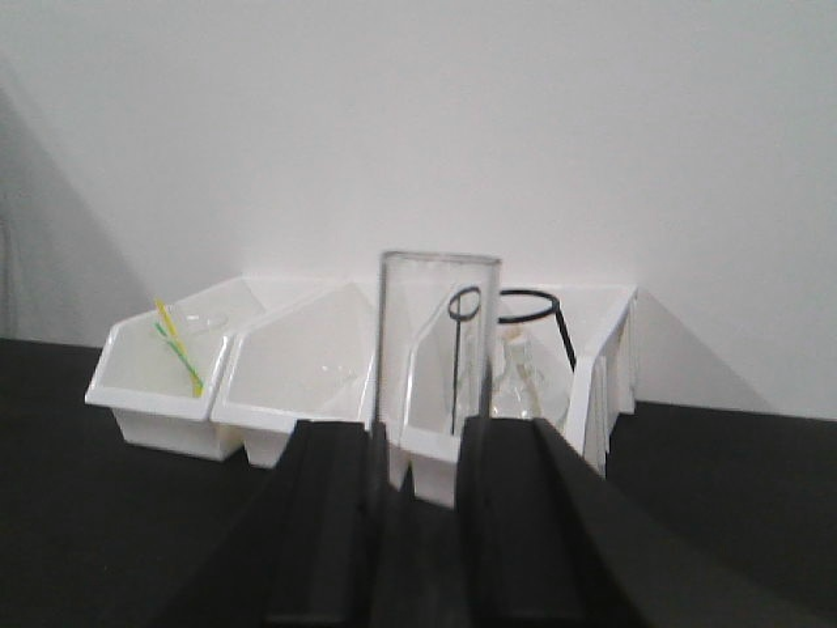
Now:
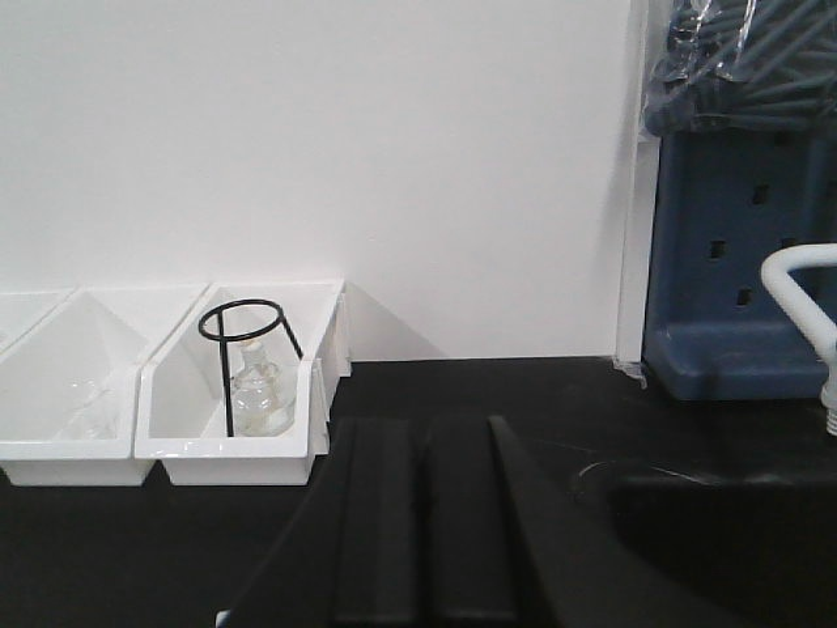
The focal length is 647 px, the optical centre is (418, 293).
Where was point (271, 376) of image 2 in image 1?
[535, 384]
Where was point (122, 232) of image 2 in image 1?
[393, 217]
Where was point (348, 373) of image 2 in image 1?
[631, 410]
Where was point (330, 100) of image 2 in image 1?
[648, 54]
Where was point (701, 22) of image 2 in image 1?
out of view
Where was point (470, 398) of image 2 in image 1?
[816, 465]
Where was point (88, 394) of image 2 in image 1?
[335, 385]
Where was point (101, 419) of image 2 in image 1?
[343, 410]
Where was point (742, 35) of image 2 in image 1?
out of view
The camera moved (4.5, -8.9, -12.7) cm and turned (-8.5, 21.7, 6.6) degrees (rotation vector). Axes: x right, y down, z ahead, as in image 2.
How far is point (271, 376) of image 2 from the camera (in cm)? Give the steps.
Same point in image 1: (535, 384)
Lens distortion: small
With the camera's turn undone = (535, 384) rotated by (8.5, -21.7, -6.6) degrees = (291, 287)
Shift in y = 287 - 376 = -89 px
Pixels from centre = 287 - 293 = -6 px
Depth = (focal length * move down - pixels from centre * move ahead) / shift = (647 * (-8.9) - (-6) * (-12.7)) / (-89) = (-5758.3 - 76.2) / (-89) = -5834.5 / (-89) = 65.6 cm
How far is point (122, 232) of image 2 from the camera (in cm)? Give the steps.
Same point in image 1: (393, 217)
Lens distortion: small
With the camera's turn undone = (393, 217) rotated by (8.5, -21.7, -6.6) degrees = (110, 123)
Shift in y = 123 - 232 = -109 px
Pixels from centre = 123 - 293 = -170 px
Depth = (focal length * move down - pixels from centre * move ahead) / shift = (647 * (-8.9) - (-170) * (-12.7)) / (-109) = (-5758.3 - 2159) / (-109) = -7917.3 / (-109) = 72.6 cm
